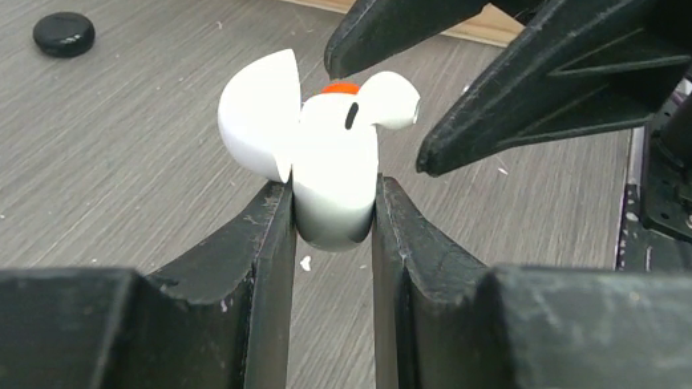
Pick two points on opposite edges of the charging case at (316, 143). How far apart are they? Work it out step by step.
Physical size ≈ 4.1 cm
Opposite edges: (219, 101), (378, 170)
Size in the image = √((378 − 219)² + (170 − 101)²) = 173 px
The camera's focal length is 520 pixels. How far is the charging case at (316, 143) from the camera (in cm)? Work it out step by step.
Distance = focal length × physical size ÷ size in the image = 520 × 4.1 ÷ 173 = 12.3 cm
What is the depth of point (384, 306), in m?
0.098
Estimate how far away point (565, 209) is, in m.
0.402
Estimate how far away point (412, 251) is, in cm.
8.9
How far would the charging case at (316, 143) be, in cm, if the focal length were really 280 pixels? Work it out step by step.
Distance = focal length × physical size ÷ size in the image = 280 × 4.1 ÷ 173 = 6.6 cm
